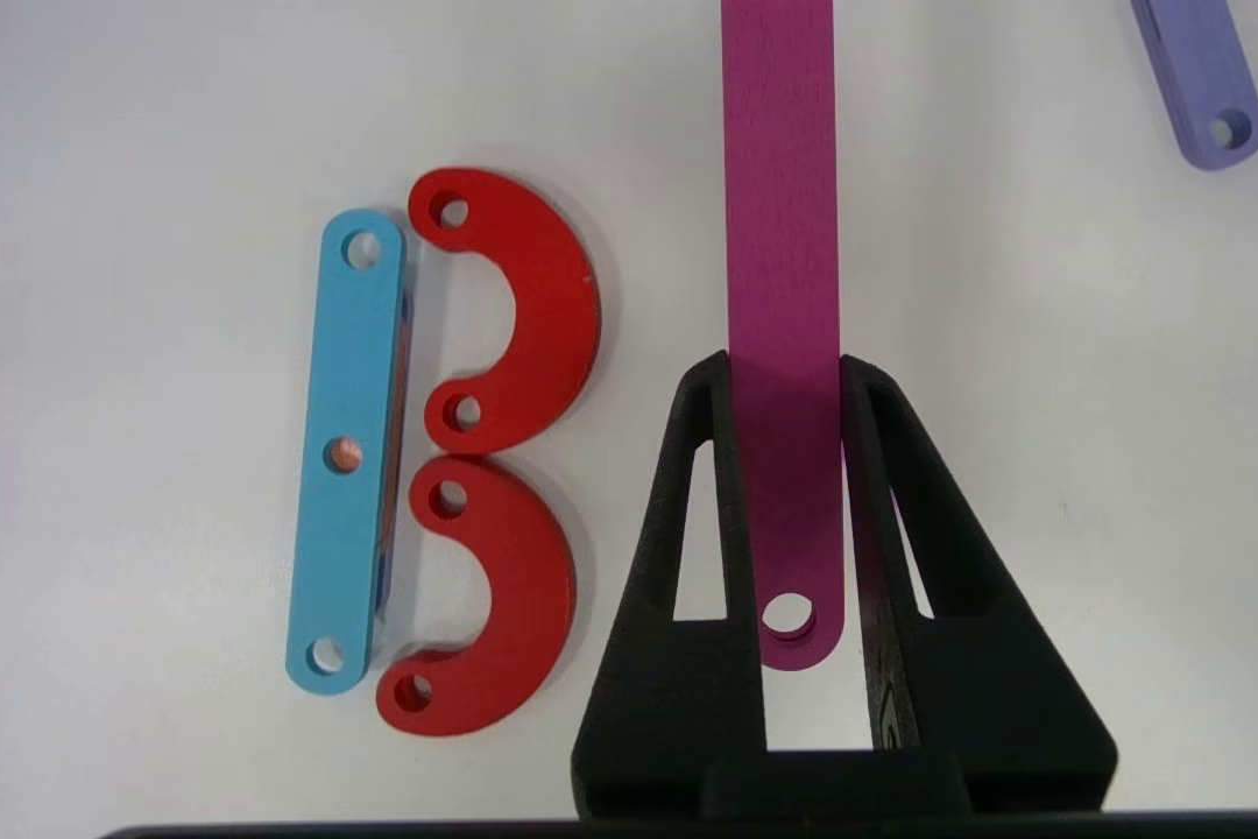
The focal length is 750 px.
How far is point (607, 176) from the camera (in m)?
0.20
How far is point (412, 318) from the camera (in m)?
0.20
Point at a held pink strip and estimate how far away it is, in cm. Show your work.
Location: (782, 233)
Endpoints: (728, 336), (839, 334)
Apparent span = √((839 − 728)² + (336 − 334)²) = 111 px
Actual span ≈ 1.8 cm
Distance = focal length × actual span / apparent span = 750 × 1.8 / 111 = 12.2 cm
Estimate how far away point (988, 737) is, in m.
0.07
